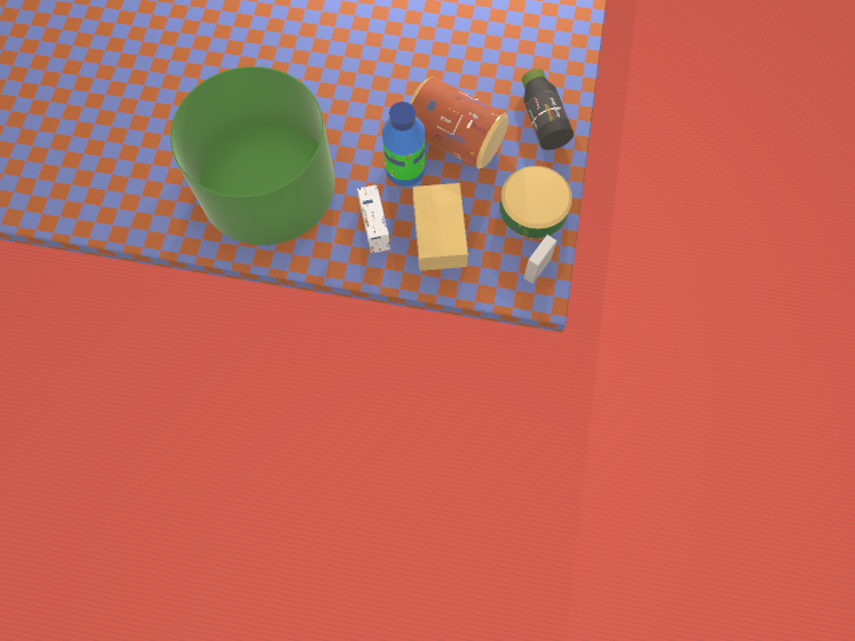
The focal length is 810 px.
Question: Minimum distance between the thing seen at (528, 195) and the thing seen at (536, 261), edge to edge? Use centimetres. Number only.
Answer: 1.9

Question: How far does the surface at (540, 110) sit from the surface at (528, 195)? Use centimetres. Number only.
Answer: 11.9

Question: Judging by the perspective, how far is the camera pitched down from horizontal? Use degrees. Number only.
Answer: 70

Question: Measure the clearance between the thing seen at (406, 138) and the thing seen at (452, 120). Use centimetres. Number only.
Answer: 0.8

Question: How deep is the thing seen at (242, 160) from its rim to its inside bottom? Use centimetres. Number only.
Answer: 11.4

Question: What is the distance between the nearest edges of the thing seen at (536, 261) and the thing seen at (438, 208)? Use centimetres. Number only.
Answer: 6.9

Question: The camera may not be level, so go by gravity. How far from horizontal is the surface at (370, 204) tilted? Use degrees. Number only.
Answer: 1

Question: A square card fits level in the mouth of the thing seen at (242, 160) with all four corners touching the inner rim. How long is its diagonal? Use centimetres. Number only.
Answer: 16.7

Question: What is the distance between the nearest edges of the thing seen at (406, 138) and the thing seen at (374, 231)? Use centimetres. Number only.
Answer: 3.2

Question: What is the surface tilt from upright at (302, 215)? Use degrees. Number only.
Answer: 0

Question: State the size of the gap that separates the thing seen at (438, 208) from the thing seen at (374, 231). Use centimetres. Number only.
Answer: 3.3

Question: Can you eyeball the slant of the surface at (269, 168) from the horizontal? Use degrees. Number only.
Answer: 0

